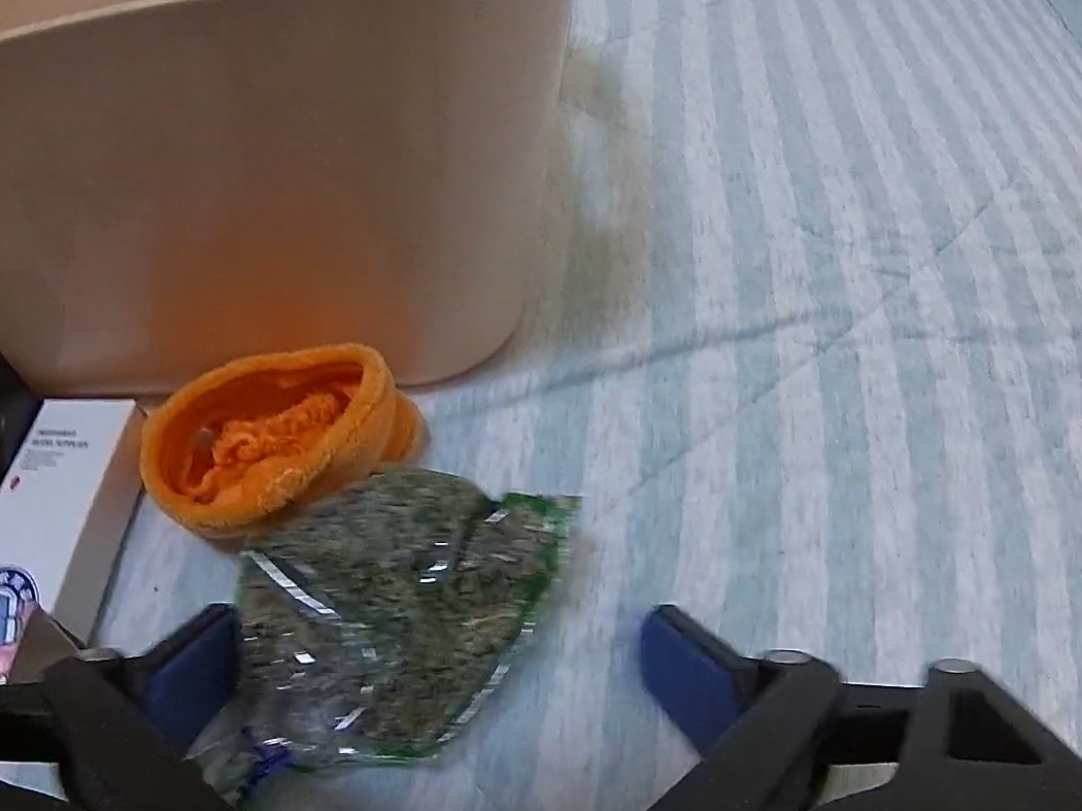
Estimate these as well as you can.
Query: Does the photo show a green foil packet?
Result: yep
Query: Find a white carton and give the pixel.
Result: (70, 511)
